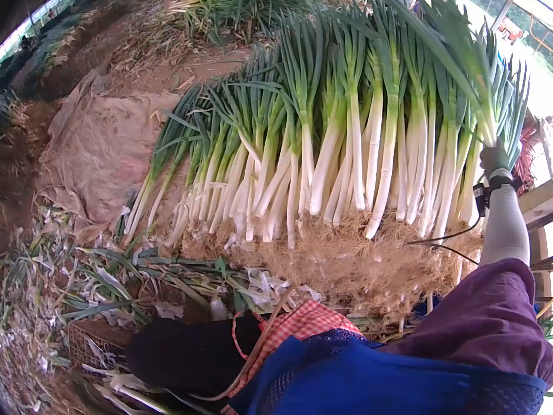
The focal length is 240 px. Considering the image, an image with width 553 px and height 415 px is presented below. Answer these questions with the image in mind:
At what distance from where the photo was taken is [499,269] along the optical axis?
18.7 centimetres

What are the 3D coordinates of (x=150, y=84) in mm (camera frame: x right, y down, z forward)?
(-855, -799, 1261)

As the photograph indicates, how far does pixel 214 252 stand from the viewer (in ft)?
2.65

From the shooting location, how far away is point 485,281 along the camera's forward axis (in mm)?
190

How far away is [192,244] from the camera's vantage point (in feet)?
2.69

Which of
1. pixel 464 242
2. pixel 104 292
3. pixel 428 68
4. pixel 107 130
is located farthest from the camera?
pixel 107 130

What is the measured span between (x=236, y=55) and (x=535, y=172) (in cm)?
209.0

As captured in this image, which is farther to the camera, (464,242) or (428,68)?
(428,68)

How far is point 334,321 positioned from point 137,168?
109.0cm

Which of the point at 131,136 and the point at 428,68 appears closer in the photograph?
the point at 428,68

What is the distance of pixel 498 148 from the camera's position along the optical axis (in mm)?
365

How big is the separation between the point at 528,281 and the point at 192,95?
1514 millimetres

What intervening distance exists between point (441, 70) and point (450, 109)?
0.13 metres

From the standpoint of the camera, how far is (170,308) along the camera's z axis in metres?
0.83

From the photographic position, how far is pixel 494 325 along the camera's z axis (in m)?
0.12

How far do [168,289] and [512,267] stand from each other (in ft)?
3.38

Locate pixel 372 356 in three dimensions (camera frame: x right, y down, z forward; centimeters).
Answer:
(8.4, 13.8, 17.5)

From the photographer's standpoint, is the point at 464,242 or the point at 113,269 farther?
the point at 113,269

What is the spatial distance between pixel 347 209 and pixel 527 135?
1280 millimetres

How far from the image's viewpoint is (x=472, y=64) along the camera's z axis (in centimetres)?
36.3

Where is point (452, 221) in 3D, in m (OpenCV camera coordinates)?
(0.458, 0.031, 0.500)

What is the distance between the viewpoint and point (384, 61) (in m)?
0.50

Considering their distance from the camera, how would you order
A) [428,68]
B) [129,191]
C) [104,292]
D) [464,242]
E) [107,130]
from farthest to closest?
[107,130] → [129,191] → [104,292] → [428,68] → [464,242]
